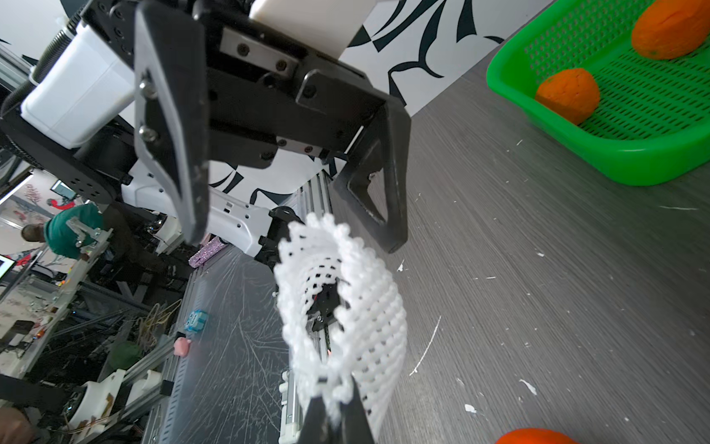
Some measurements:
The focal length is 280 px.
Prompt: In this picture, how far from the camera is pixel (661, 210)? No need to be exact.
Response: About 0.30 m.

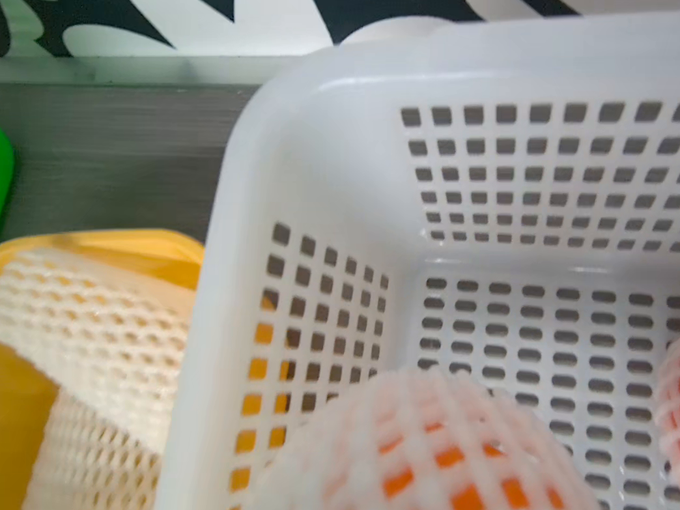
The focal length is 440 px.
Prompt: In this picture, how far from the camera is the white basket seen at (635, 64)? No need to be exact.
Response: About 0.11 m.

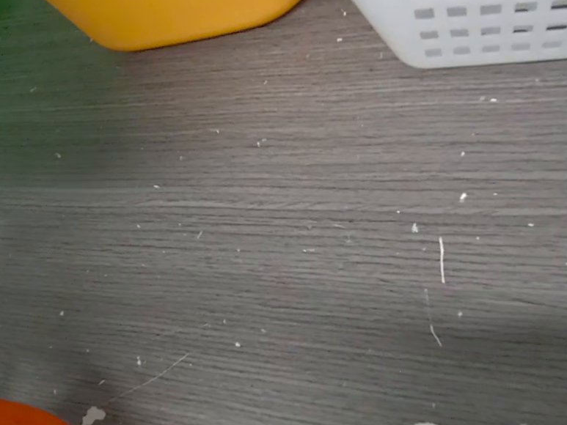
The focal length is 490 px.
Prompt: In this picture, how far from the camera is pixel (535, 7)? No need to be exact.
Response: About 0.15 m.

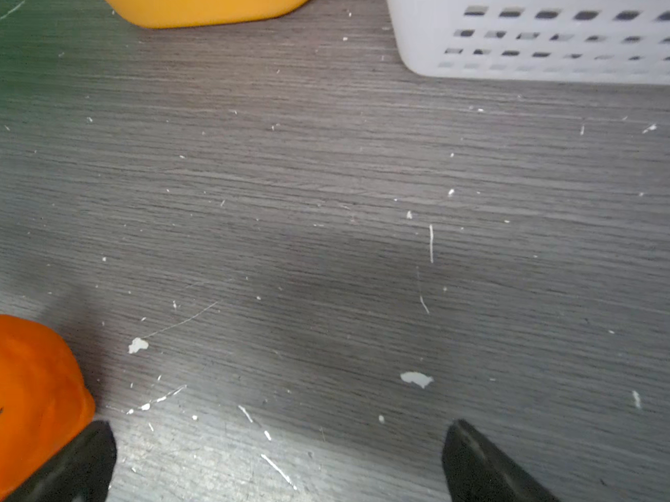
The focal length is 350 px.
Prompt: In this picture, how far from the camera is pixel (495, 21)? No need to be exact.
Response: About 0.12 m.

